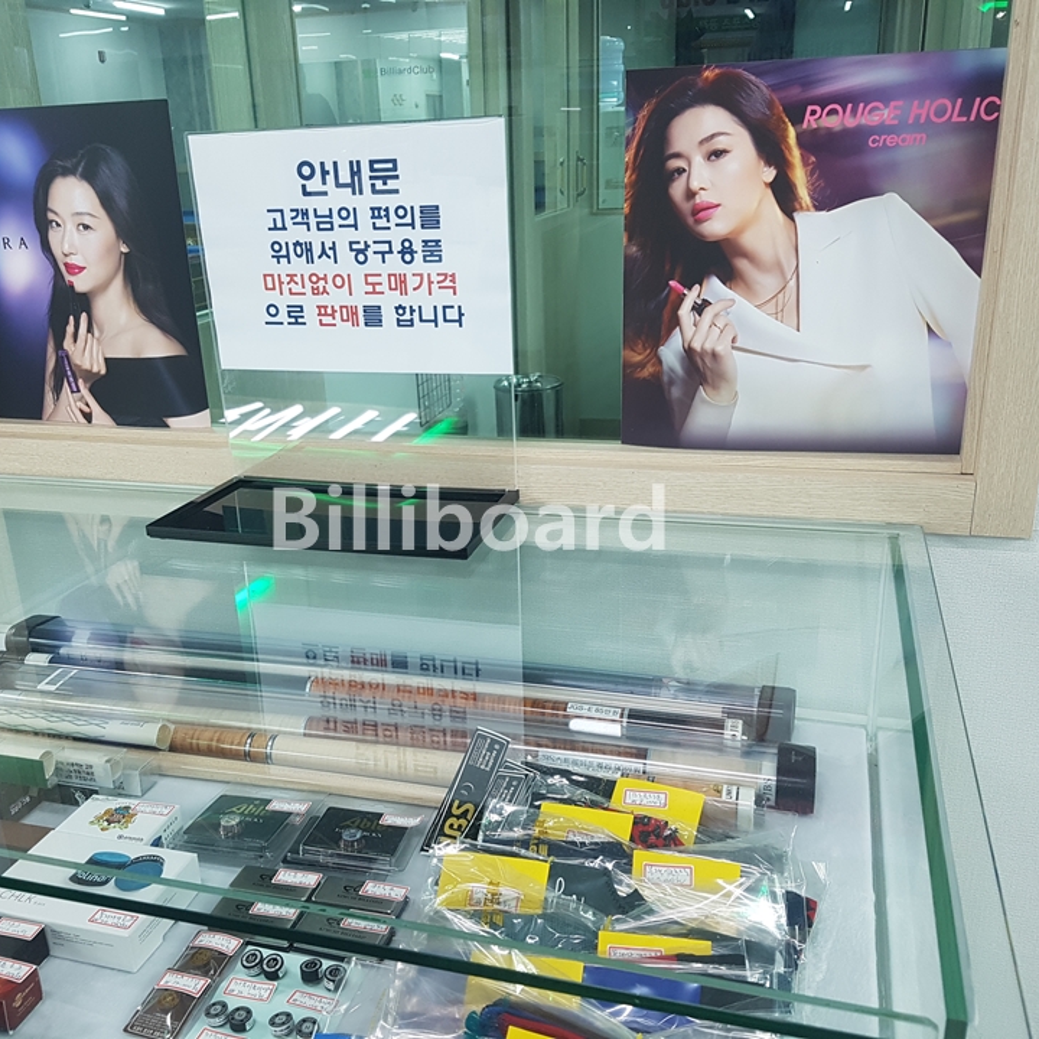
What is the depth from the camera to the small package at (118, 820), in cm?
79.1
